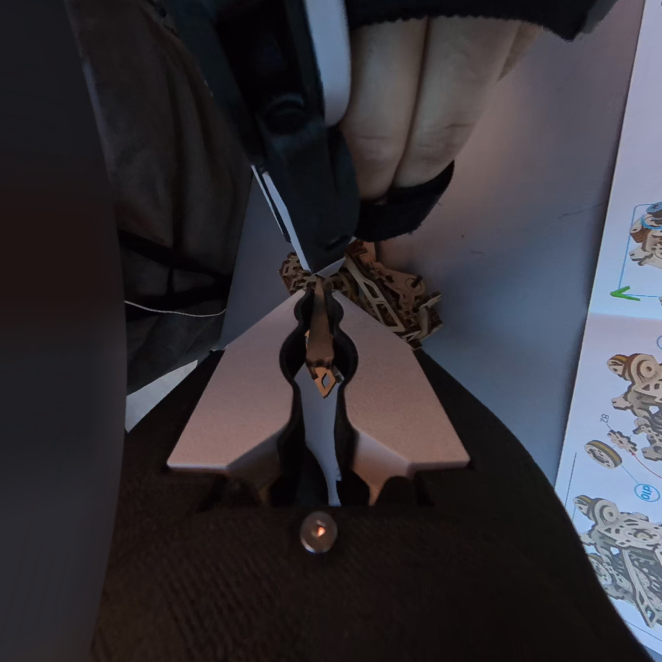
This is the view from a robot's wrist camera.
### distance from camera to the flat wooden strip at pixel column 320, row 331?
The depth is 4.7 inches.

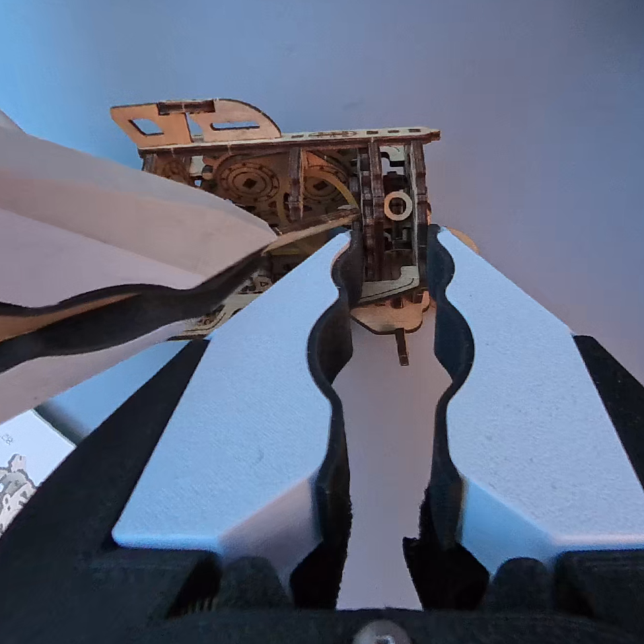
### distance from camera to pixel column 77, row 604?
The depth is 2.6 inches.

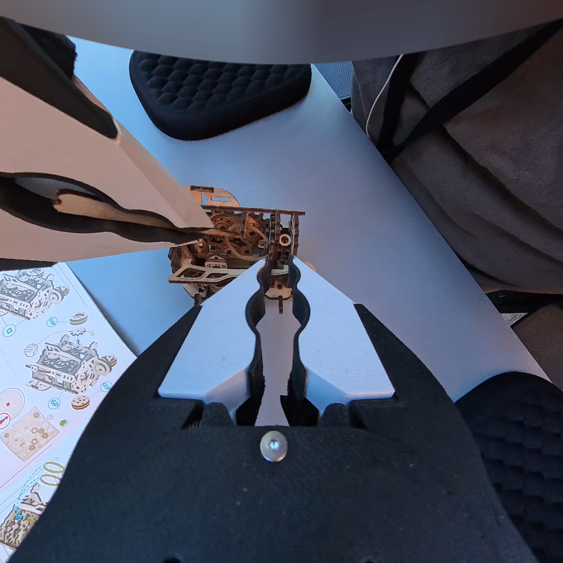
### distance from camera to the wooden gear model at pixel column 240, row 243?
The depth is 6.7 inches.

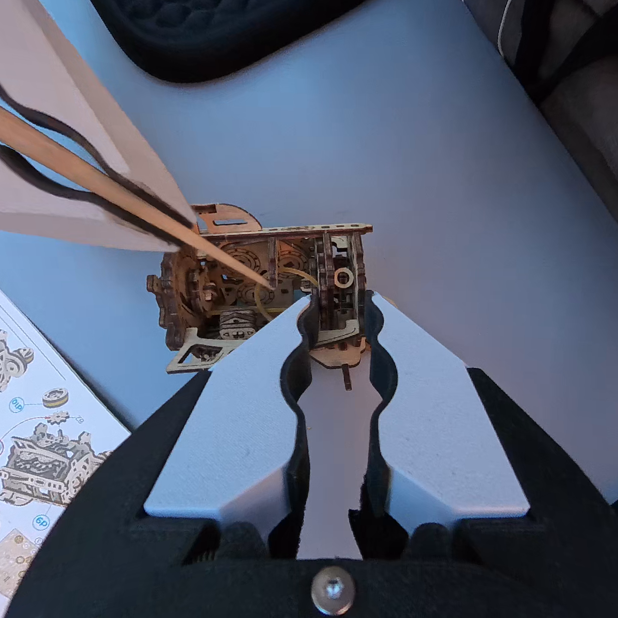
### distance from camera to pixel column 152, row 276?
The depth is 6.0 inches.

